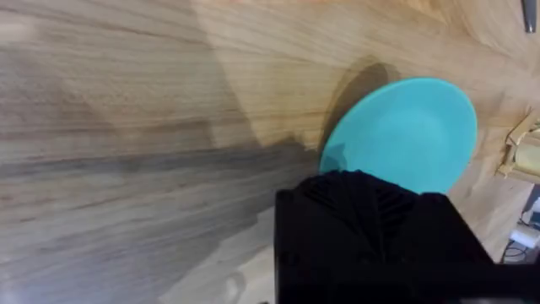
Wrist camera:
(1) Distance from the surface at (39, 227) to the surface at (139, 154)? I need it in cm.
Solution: About 4.2cm.
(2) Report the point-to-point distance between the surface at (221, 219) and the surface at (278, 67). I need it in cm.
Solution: ~8.3cm
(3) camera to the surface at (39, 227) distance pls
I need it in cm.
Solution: Close to 10.8cm.
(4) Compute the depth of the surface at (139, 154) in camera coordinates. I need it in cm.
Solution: Looks like 12.3cm.
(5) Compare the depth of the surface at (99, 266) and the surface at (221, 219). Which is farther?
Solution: The surface at (221, 219) is further.
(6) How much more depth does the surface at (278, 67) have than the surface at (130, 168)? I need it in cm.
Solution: 3.1cm farther.
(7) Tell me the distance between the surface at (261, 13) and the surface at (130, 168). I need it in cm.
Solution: Close to 8.7cm.
